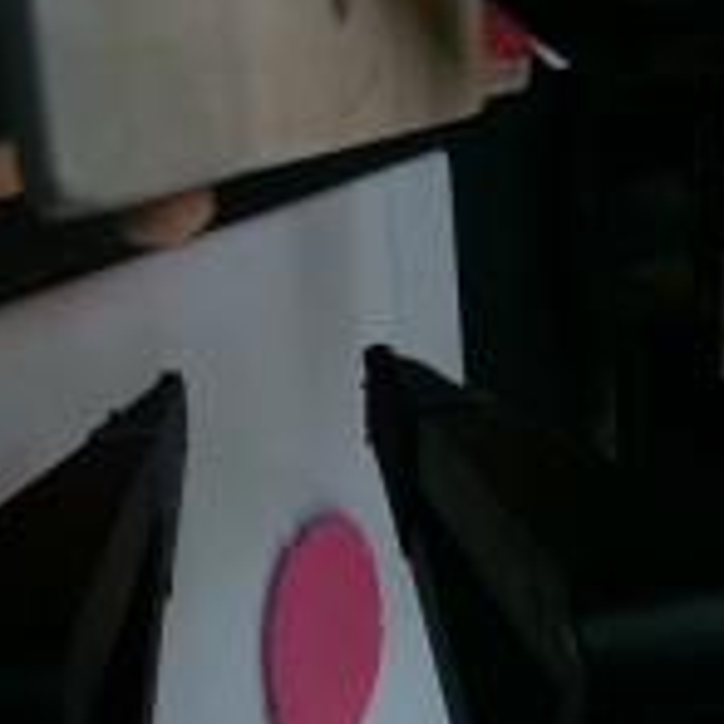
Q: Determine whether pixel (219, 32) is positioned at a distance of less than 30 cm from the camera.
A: Yes
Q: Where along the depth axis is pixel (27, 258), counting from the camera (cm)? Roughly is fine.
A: Around 20 cm
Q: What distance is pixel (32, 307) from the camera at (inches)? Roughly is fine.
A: Around 8 in
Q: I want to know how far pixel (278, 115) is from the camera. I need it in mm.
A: Around 137 mm
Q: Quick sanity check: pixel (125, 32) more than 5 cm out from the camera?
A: Yes
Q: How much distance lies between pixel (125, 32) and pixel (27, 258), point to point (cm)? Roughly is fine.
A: Around 11 cm
